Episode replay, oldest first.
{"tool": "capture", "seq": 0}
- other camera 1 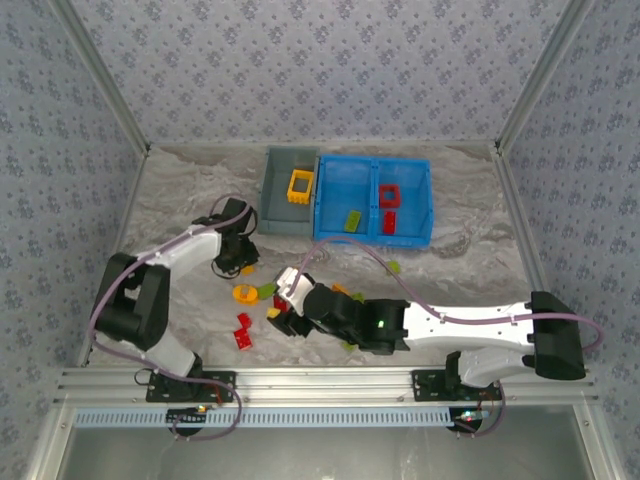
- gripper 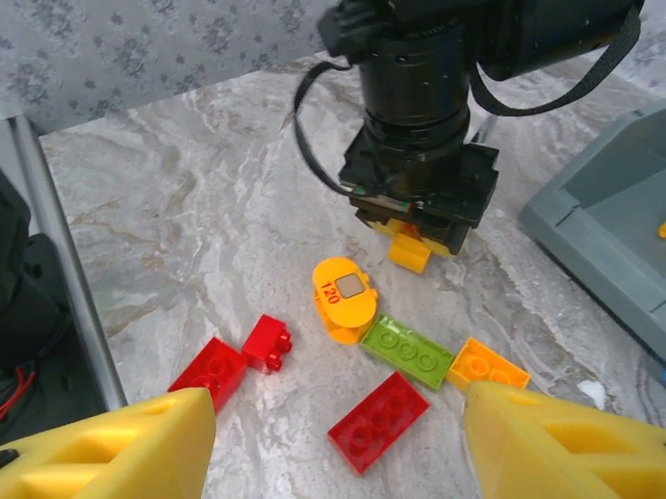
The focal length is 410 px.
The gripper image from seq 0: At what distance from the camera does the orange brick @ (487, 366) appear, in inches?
About 11.3in
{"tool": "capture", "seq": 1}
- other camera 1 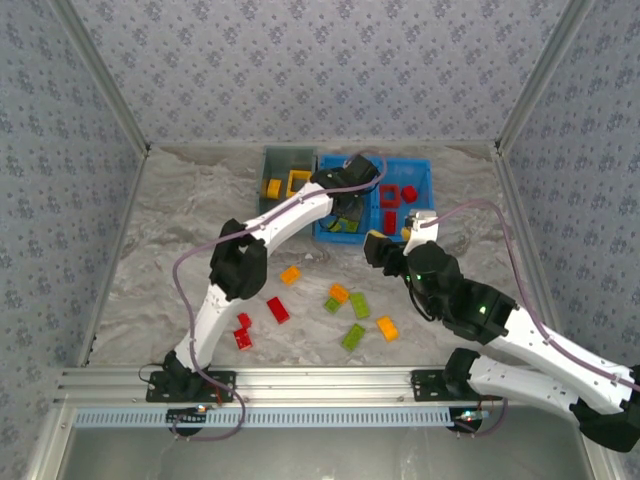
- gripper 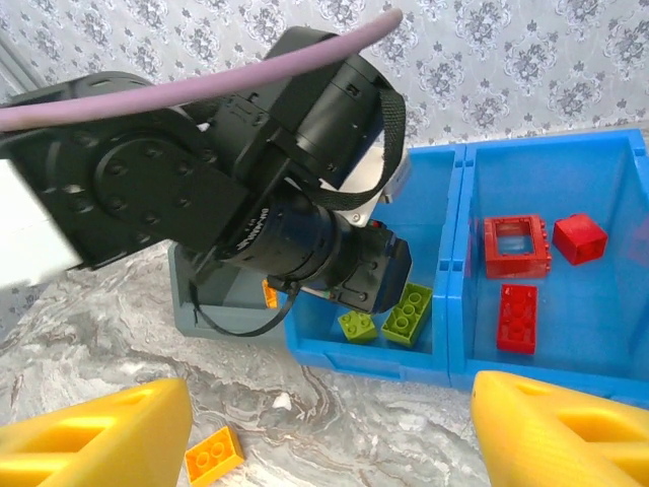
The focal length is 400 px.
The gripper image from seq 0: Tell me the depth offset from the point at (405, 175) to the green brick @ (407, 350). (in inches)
About 2.6in
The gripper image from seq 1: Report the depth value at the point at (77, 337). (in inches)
About 22.7in
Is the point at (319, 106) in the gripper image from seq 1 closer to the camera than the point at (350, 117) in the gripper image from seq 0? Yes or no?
Yes
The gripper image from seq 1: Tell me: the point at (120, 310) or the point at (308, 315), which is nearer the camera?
The point at (308, 315)
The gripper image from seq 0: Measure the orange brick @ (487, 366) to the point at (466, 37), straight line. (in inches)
About 8.4in
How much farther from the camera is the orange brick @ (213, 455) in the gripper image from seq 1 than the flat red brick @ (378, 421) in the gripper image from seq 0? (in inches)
4.0in
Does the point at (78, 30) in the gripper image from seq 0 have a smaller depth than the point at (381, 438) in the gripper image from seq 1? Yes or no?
No
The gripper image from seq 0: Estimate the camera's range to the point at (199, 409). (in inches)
About 3.4in
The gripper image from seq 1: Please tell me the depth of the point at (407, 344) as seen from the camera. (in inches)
About 15.4in
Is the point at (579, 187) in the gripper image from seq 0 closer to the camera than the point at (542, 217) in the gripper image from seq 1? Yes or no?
Yes
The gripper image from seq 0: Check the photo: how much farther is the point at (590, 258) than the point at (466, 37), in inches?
About 5.3in
